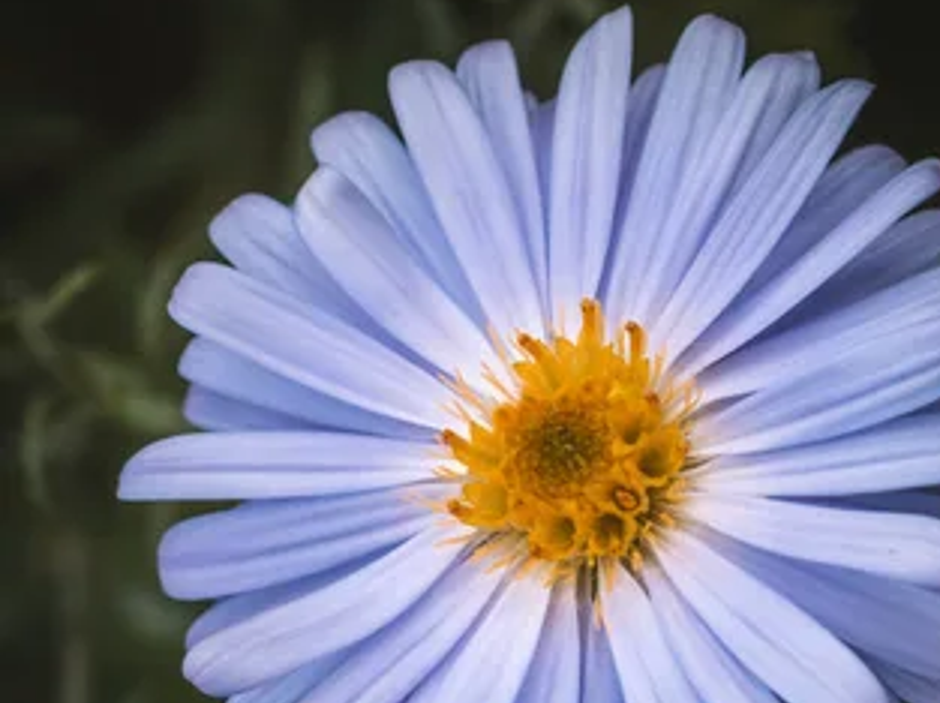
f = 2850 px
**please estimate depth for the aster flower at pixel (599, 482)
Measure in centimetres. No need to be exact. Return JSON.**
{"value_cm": 11}

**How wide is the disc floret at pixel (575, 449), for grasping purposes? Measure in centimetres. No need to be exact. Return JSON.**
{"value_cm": 1}

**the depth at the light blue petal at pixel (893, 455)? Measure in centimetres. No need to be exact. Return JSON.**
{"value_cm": 10}

